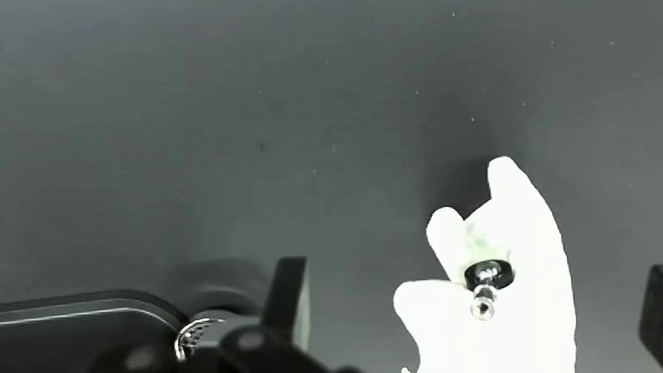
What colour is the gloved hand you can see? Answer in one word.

White

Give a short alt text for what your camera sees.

Hand holding a small metal part over a dark surface

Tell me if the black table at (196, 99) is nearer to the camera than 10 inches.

No

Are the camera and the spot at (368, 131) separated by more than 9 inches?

Yes

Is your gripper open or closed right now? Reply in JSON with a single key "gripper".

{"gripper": "open"}

